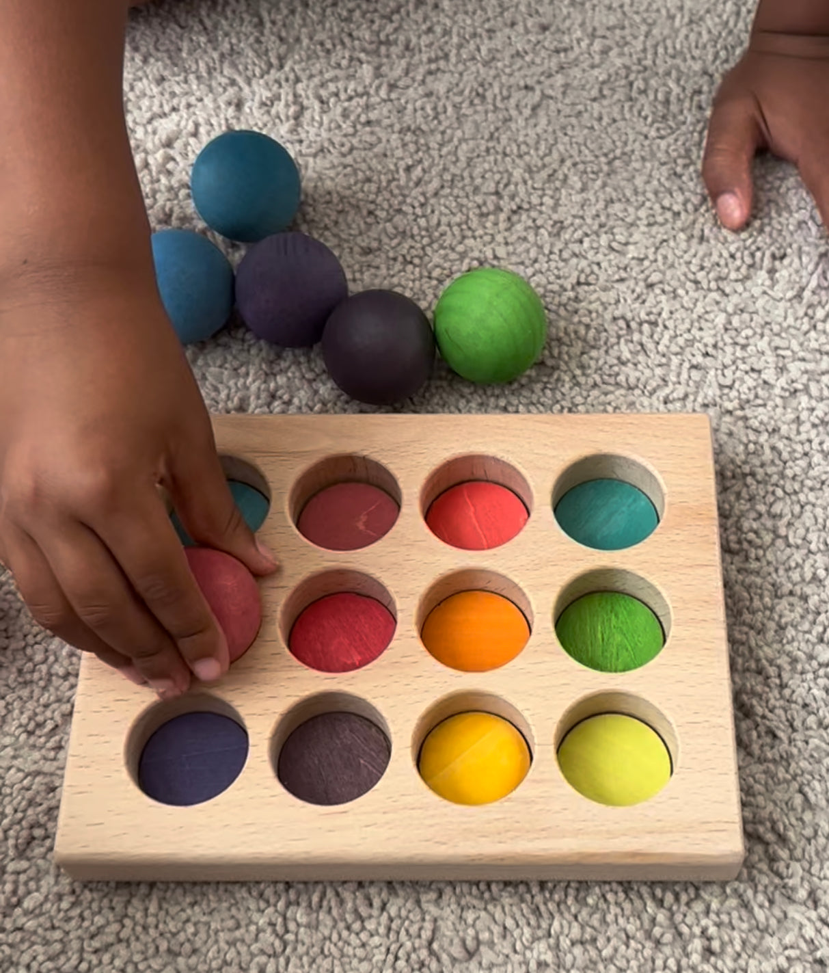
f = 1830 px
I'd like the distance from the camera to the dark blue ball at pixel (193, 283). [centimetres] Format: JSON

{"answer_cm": 65.6}

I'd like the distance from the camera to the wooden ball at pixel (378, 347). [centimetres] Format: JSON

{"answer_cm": 63.8}

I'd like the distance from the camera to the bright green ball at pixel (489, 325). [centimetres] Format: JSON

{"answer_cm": 64.2}

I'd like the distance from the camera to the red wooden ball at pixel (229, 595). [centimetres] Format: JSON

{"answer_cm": 58.2}

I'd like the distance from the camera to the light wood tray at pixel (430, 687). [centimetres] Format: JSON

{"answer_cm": 58.3}

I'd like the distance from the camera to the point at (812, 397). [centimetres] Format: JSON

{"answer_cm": 66.9}

